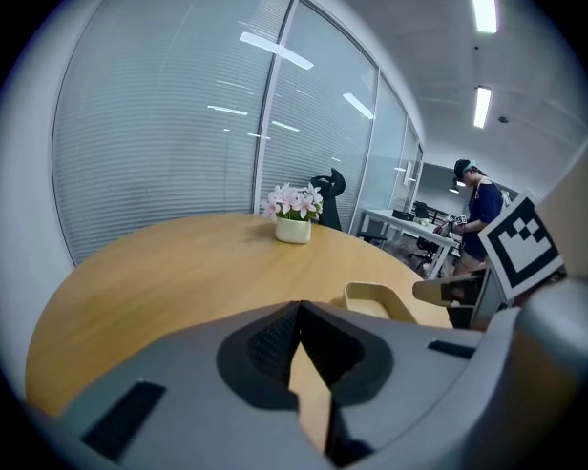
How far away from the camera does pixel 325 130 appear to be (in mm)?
836

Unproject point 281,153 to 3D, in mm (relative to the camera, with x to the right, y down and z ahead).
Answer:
(-75, -463, 746)

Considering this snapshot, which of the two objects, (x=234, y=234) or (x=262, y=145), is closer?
(x=234, y=234)

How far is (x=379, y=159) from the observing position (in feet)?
4.443

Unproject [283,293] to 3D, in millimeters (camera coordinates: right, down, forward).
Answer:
(-19, 110, 261)

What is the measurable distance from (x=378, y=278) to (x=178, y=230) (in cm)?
64.9

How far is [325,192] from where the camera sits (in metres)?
0.774

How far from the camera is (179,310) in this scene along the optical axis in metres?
0.181

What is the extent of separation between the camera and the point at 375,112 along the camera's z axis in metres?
1.030

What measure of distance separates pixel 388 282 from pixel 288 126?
0.871 m

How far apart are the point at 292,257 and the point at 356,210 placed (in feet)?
4.187

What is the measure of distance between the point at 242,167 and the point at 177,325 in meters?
0.708

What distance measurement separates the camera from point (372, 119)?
104.3 cm

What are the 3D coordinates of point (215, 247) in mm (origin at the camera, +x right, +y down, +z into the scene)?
(-220, 35, 375)

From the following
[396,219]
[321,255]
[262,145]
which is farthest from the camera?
[396,219]

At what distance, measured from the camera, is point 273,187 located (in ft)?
2.652

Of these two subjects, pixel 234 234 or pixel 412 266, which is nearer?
pixel 234 234

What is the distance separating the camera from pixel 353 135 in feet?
3.268

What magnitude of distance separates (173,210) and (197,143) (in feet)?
1.048

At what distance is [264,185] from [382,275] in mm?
702

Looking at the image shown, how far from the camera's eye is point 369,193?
4.828ft

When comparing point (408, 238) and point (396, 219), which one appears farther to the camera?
point (408, 238)

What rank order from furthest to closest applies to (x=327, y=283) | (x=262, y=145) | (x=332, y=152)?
(x=332, y=152), (x=262, y=145), (x=327, y=283)
